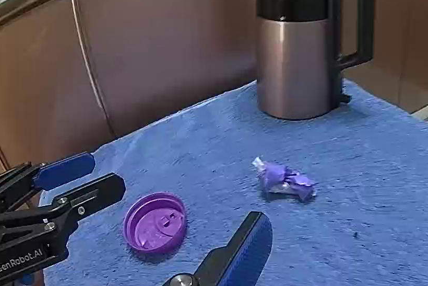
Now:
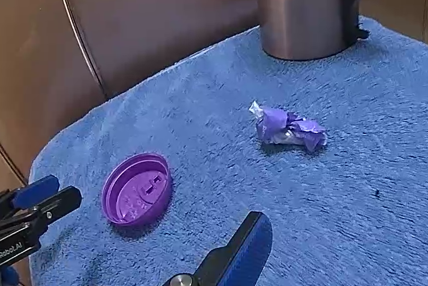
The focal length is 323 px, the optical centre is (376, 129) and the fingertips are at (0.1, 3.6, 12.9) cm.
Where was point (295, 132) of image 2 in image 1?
[291, 184]
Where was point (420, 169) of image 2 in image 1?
[390, 216]
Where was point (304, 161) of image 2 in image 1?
[298, 208]
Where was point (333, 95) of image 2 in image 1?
[320, 153]
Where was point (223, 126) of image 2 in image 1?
[228, 174]
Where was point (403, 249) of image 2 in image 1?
[376, 277]
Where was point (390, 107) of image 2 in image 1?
[367, 165]
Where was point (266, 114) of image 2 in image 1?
[268, 168]
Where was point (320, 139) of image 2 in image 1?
[311, 190]
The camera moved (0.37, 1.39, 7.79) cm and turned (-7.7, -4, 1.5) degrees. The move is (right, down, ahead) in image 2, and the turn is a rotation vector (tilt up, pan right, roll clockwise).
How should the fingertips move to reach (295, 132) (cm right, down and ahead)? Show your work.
Same point in image 1: (291, 184)
Lens distortion: too large to triangulate
Depth by eye ≈ 29.5 cm
Right of the camera ≈ -7.6 cm
Down from the camera ≈ 0.3 cm
Offset = (right, down, depth) - fingertips = (-7.6, 0.3, 29.5) - (0.1, 3.6, 12.9) = (-7.7, -3.3, 16.6) cm
Would the fingertips close on that exact spot? no
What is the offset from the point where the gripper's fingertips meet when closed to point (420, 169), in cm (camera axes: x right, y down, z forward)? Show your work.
Same point in image 1: (390, 216)
Lens distortion: small
Without the rotation = (390, 216) rotated by (7.7, 4, -1.5) degrees = (414, 170)
Disparity in x = 414 - 420 = -6 px, too small to triangulate
Depth by eye ≈ 28.9 cm
Right of the camera = (x - centre x) · depth / focal length = (420 - 376) · 28.9 / 323 = 3.9 cm
Down from the camera = (y - centre y) · depth / focal length = (169 - 129) · 28.9 / 323 = 3.6 cm
Offset = (right, down, depth) - fingertips = (3.9, 3.6, 28.9) - (0.1, 3.6, 12.9) = (3.8, 0.0, 16.0) cm
Would the fingertips close on that exact spot? no
